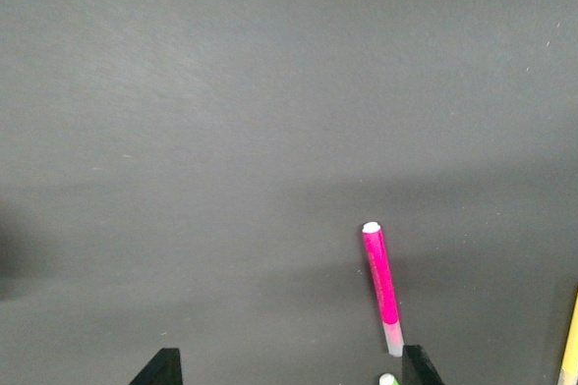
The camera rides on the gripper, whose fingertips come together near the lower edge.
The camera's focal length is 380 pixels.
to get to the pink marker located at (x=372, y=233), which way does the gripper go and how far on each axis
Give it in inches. right by 2.2 / up by 1.7 / forward by 6.4
